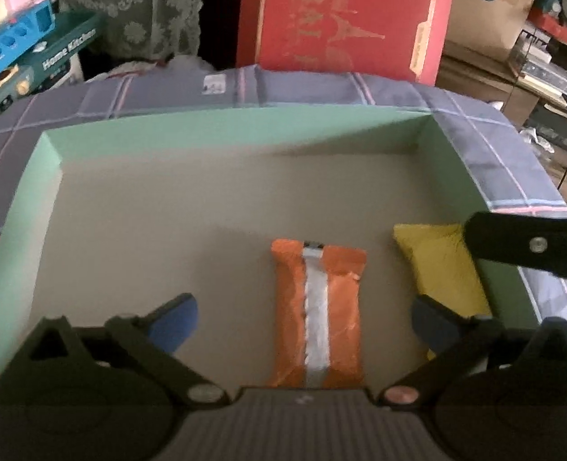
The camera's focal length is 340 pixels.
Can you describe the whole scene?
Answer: A dark gripper reaches over an open box with a pale green rim, which holds an orange packet and a yellow packet. The box sits on a checked cloth, with a red object behind it and other items around the edges.
i need the depth for the yellow packet at column 443, row 269
Use m.
Answer: 0.239 m
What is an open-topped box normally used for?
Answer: It is used for holding and storing things.
Can you tell if point column 31, row 174 is closer to the camera than point column 81, row 208? Answer yes or no.
Answer: Yes
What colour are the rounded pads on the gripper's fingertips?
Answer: Blue
Of the mint-green box at column 232, row 125 and the orange snack packet at column 317, row 314, which one is farther from the camera?
Answer: The mint-green box
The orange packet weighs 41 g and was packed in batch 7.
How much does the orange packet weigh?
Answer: 41 g
